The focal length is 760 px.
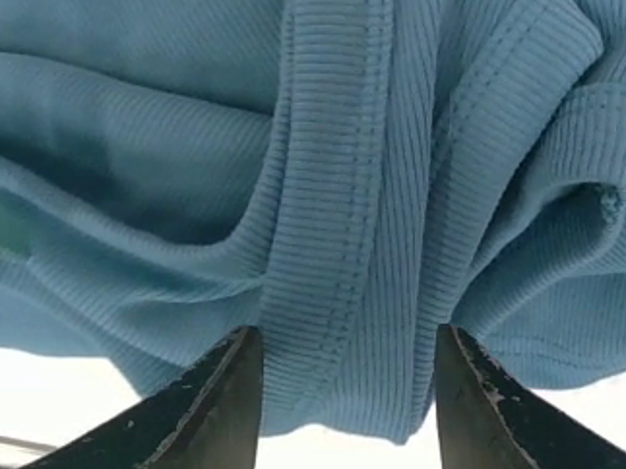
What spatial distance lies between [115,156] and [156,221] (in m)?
0.02

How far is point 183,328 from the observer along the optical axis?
0.565ft

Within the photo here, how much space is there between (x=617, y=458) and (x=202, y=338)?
107 mm

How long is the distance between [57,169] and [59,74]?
0.02 m

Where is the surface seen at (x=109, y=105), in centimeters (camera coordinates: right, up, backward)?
(-4.3, 2.8, -16.6)

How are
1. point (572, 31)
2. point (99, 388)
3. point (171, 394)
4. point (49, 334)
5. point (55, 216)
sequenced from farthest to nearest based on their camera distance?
point (99, 388) > point (49, 334) > point (55, 216) > point (572, 31) > point (171, 394)

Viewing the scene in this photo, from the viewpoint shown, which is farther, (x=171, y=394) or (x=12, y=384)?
(x=12, y=384)

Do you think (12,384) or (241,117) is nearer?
(241,117)

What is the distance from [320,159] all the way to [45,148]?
0.222ft

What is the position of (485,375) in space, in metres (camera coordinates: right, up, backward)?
(0.026, -0.021, -0.114)

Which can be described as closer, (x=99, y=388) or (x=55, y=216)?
(x=55, y=216)

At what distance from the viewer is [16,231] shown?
16.9 cm

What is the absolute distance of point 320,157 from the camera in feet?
0.47

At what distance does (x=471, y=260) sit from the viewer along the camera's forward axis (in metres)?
0.16

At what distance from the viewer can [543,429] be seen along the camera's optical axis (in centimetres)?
9.3

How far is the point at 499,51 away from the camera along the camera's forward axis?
0.14 meters

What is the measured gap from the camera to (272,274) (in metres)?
0.15

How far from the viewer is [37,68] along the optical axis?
17.1 cm

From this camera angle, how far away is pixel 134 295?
0.17 metres

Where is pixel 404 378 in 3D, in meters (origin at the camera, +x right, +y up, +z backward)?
(0.019, -0.030, -0.158)

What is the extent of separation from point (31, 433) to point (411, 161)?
0.575ft

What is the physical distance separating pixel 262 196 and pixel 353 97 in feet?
0.08

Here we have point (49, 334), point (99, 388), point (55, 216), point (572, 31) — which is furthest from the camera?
point (99, 388)
